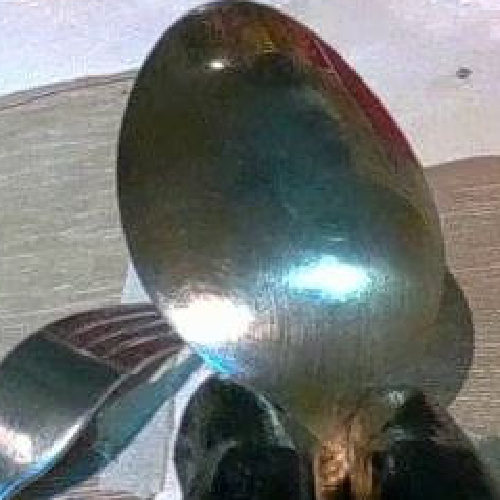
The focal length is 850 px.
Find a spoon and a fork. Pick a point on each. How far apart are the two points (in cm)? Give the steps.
Spoon: at (277, 197), depth: about 10.4 cm
Fork: at (49, 394), depth: about 15.4 cm
Difference in the image plane: about 4.8 cm
Depth difference = 15.4 - 10.4 = 5.0 cm
Distance = sqrt(difference in the image plane^2 + depth difference^2) = sqrt(4.8^2 + 5.0^2) = 6.9 cm
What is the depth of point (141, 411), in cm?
15.9
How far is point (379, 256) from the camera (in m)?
0.103
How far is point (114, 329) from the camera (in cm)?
16.9
